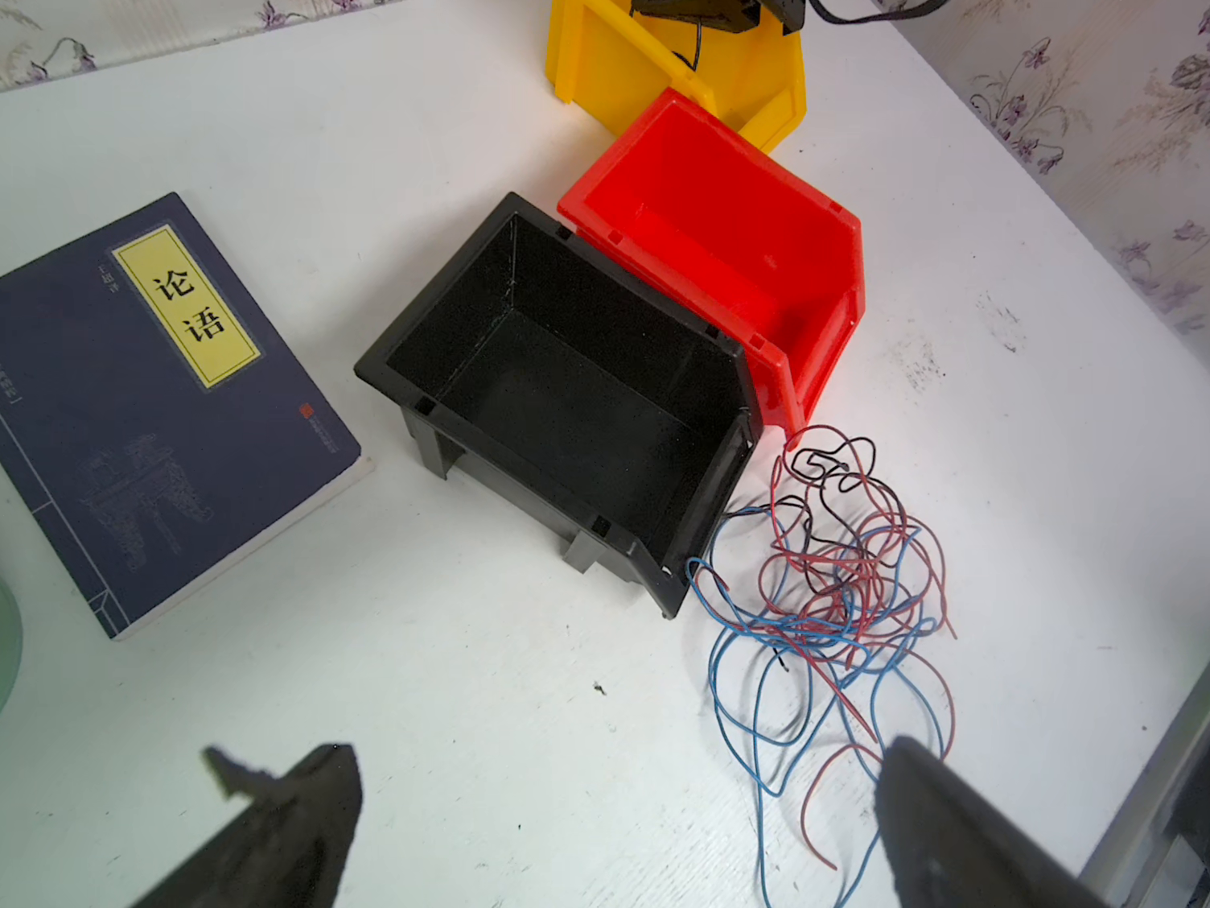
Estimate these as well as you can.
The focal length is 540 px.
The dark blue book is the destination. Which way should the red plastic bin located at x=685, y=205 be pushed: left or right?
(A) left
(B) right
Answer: A
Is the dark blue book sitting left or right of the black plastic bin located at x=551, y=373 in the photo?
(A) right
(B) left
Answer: B
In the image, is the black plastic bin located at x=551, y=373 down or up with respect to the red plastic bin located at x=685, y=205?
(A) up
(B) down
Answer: B
